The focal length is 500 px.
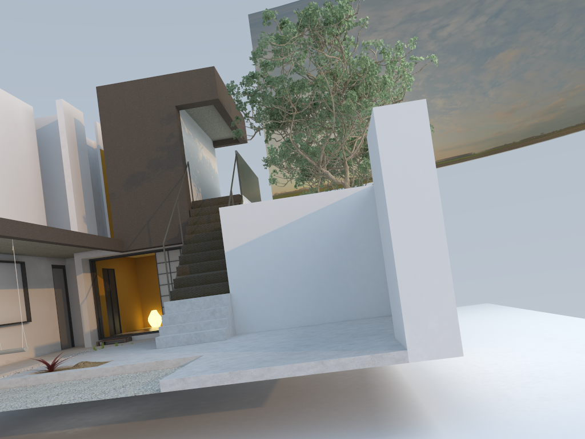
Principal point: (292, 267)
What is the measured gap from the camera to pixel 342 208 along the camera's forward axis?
867 cm

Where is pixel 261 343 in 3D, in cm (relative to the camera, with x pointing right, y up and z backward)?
(-42, -103, -685)

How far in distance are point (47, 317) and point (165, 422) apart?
650 cm

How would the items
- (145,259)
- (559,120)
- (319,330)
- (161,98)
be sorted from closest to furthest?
(319,330) < (161,98) < (145,259) < (559,120)

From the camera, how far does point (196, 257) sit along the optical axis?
9823 millimetres

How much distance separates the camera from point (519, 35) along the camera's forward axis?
19.0m

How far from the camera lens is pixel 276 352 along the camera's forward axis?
5659 millimetres

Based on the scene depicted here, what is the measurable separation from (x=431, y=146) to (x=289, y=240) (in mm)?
4395

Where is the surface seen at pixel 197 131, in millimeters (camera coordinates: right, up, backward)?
(-2442, 3490, -12950)

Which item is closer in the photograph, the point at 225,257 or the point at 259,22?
the point at 225,257

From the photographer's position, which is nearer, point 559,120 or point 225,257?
point 225,257

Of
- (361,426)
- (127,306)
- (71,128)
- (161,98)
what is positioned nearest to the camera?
(361,426)

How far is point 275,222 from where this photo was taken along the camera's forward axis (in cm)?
877

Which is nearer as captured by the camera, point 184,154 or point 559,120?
point 184,154

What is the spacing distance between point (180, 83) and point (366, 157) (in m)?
7.54

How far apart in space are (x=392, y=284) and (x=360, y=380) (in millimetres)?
2593

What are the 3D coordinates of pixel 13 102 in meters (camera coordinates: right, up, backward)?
(-6.21, 3.68, -11.25)

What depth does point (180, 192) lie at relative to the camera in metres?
11.1

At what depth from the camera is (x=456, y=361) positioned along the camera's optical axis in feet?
25.1

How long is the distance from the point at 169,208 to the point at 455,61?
14.9 metres

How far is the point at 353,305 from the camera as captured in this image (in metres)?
8.62

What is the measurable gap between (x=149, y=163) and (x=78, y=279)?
3.17 metres

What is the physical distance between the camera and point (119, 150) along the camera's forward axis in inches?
444
